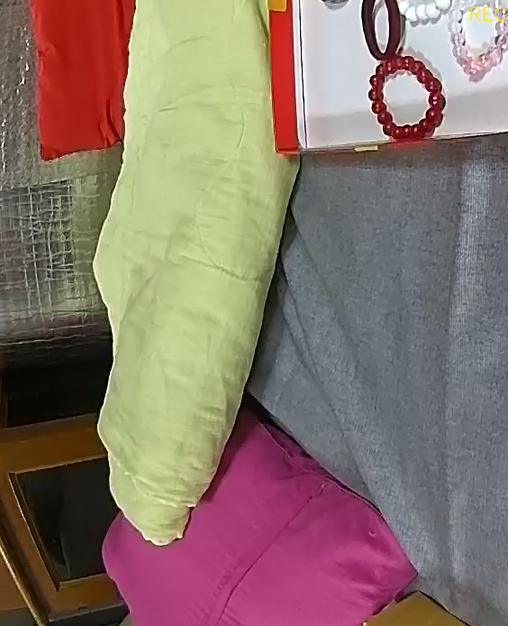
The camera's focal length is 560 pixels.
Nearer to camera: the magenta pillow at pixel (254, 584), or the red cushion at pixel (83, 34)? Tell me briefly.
The magenta pillow, I think.
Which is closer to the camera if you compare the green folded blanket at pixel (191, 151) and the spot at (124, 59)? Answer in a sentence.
That would be the green folded blanket at pixel (191, 151).
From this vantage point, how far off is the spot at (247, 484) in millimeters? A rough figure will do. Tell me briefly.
Estimated at 545 millimetres.
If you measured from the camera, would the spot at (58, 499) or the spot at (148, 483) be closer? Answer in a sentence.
I'd say the spot at (148, 483).
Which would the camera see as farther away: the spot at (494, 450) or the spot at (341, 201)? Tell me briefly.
Looks like the spot at (341, 201).
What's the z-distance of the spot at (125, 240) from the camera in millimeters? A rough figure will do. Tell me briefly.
714 millimetres from the camera.
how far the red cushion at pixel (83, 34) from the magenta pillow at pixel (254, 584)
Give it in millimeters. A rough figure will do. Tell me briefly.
About 871 millimetres.
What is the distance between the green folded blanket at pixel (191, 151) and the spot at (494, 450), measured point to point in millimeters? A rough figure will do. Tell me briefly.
Somewhere around 367 millimetres.
